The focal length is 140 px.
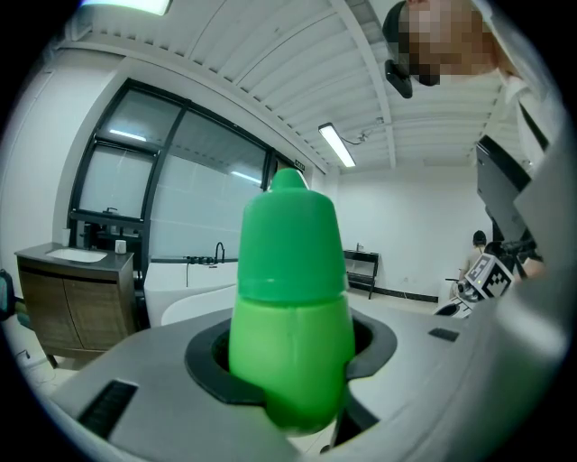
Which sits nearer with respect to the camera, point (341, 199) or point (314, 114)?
point (314, 114)

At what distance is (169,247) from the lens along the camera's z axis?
1.222 m

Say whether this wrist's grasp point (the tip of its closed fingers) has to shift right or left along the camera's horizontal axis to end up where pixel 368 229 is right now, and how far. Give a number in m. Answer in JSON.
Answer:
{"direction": "right", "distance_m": 1.633}

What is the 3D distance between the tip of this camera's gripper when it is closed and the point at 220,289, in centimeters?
106.8

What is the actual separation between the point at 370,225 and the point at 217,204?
9.211ft

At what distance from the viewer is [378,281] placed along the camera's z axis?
238.4cm

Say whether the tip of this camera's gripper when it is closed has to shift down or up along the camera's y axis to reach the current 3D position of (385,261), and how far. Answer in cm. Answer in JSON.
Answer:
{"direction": "down", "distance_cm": 59.1}

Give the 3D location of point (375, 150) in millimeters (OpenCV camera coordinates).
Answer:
(1653, -1525, 2167)

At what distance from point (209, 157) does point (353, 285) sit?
342.8 cm

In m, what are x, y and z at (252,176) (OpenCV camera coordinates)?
(-0.597, -0.846, 2.071)

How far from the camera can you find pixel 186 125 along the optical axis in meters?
1.207

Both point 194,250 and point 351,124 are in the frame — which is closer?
point 194,250

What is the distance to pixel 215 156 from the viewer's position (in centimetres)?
157.9

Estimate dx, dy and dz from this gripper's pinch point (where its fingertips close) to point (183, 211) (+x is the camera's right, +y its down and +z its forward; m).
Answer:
(-1.240, -0.254, 1.227)

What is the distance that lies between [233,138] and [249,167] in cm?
50.7

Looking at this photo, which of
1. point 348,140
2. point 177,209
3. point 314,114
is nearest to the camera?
point 177,209

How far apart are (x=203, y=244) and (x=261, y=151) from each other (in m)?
1.773

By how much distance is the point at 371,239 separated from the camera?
2566 mm

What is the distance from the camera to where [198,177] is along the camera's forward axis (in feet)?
4.721

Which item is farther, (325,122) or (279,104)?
(325,122)

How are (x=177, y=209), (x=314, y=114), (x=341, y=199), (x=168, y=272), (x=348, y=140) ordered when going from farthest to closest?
(x=341, y=199) → (x=348, y=140) → (x=314, y=114) → (x=177, y=209) → (x=168, y=272)

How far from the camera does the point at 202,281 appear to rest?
1304mm

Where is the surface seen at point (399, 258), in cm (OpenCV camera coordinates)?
(211.9, 57.2, 218.3)

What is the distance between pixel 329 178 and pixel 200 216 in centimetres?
287.0

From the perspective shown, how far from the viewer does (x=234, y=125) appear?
166.1 centimetres

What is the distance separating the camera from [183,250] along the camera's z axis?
1.347 meters

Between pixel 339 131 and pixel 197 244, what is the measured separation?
271.4 centimetres
